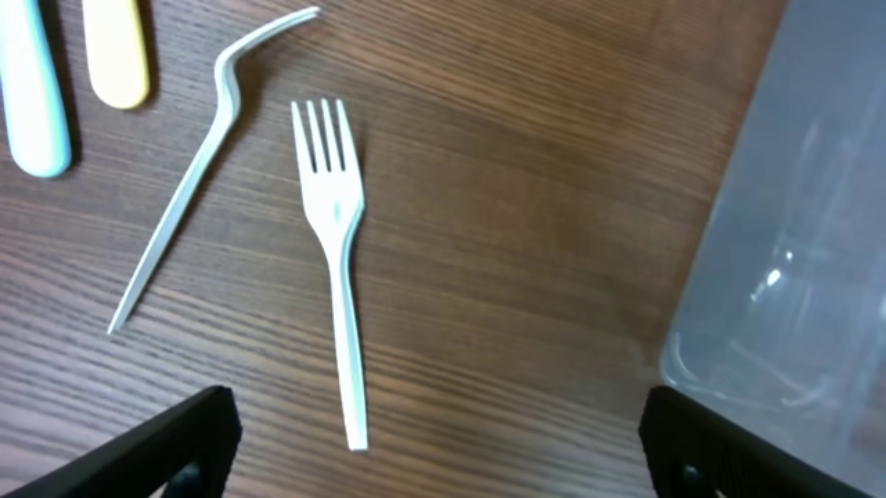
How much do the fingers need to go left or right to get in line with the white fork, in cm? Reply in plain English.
The left/right displacement of the white fork relative to the tool tip is 5.0 cm left.
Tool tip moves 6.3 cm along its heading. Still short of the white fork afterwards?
Yep
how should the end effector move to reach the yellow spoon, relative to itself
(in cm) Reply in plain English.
To land the fingertips on the yellow spoon, translate the gripper 13.2 cm left, 7.6 cm up and 12.9 cm forward.
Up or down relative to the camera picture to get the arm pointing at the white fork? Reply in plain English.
In the wrist camera image, pointing straight at the white fork requires the gripper to move up.
